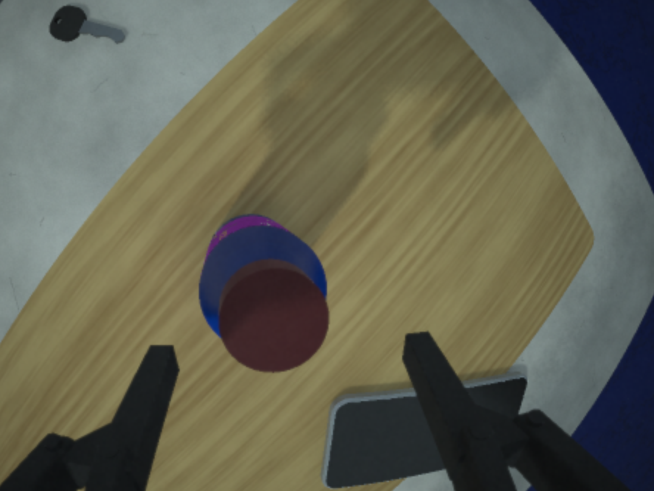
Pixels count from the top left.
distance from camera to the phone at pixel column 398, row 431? 0.226 meters
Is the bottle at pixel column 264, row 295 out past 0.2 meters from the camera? No
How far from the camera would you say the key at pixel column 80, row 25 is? 0.149 meters
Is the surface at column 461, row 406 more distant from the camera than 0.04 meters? Yes
